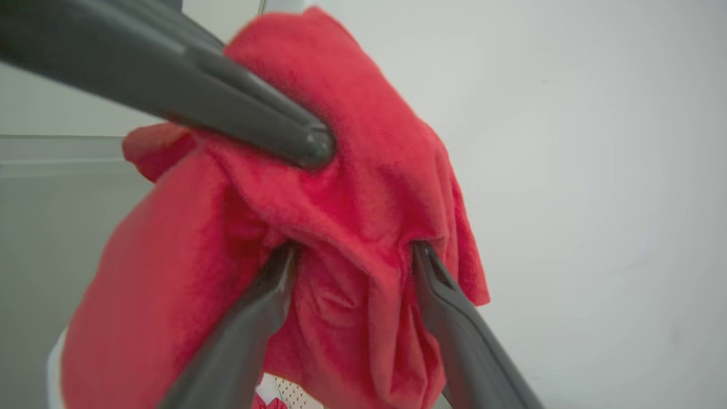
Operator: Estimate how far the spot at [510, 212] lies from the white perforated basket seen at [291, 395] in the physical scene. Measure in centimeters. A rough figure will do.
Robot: ~49 centimetres
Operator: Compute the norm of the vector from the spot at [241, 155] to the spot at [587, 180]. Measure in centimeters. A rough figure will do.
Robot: ~51 centimetres
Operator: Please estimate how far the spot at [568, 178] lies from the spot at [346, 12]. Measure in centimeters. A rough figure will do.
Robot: ~64 centimetres
